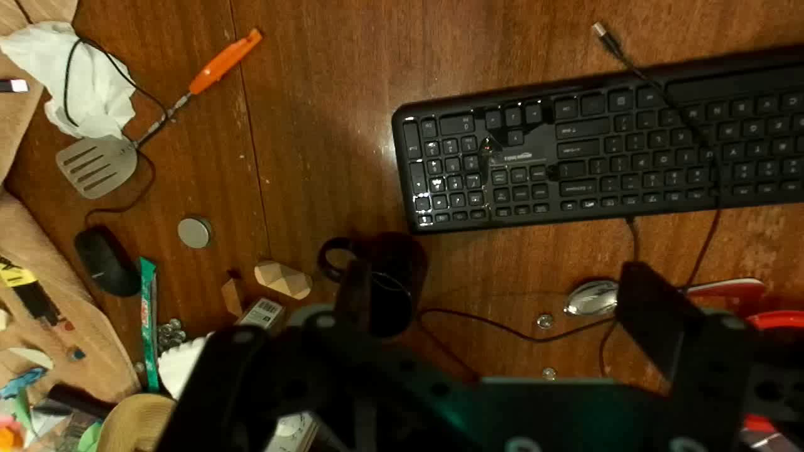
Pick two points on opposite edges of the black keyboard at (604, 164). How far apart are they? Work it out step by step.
Actual size ≈ 13.5 cm
Endpoints: (597, 76), (609, 217)
Size in the image = √((609 − 597)² + (217 − 76)²) = 142 px
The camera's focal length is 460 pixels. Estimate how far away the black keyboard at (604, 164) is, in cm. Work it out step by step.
Depth = focal length × actual size / size in the image = 460 × 13.5 / 142 = 43.7 cm
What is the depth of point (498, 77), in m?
0.446
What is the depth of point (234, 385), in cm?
9.1
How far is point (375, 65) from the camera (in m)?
0.464
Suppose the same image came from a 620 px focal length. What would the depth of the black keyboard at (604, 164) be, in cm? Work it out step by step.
Depth = focal length × actual size / size in the image = 620 × 13.5 / 142 = 58.9 cm
